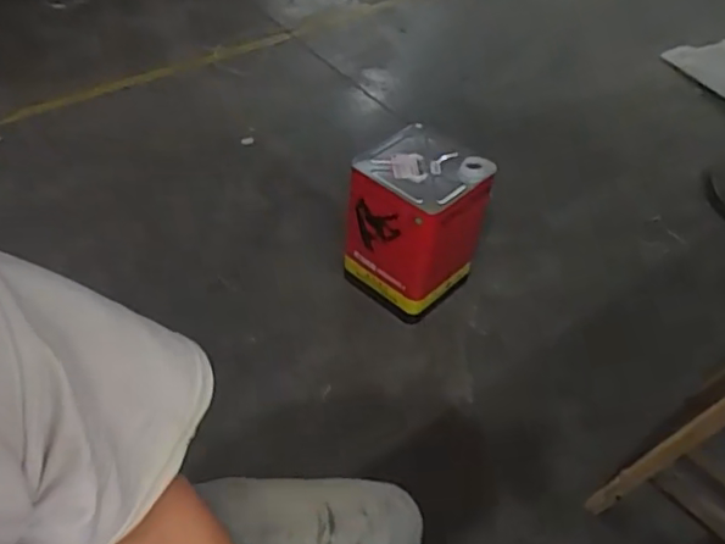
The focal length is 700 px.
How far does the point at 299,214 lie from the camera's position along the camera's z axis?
6.268 feet

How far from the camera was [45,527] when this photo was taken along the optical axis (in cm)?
30.4

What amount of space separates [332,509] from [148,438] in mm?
379

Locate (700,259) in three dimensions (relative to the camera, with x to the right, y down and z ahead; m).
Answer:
(0.881, -0.033, 1.870)

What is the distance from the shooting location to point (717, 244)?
1.88 meters

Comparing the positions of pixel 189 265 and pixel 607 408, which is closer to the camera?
pixel 607 408

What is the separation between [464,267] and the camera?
1.70 meters

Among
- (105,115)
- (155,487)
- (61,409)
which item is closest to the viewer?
(61,409)

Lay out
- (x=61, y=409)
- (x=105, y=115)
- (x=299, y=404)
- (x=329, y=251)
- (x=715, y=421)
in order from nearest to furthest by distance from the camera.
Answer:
(x=61, y=409), (x=715, y=421), (x=299, y=404), (x=329, y=251), (x=105, y=115)

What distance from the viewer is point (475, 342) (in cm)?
160.1

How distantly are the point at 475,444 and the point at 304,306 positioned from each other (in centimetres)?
51.2

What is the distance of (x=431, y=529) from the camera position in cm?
132.2

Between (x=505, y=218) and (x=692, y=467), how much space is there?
3.169 ft

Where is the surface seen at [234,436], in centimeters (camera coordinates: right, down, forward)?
(-27.1, 34.8, 148.5)

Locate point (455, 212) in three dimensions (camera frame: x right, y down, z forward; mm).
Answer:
(191, -122, 1458)

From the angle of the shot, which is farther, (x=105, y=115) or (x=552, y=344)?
(x=105, y=115)

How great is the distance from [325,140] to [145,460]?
5.806 ft

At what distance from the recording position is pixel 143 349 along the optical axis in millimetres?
359

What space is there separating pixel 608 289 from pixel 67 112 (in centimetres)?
156.8

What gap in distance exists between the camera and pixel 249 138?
1.97m

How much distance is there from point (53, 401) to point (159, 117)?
6.218 ft

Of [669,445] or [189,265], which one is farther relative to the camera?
[189,265]

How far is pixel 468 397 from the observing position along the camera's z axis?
147.8 cm
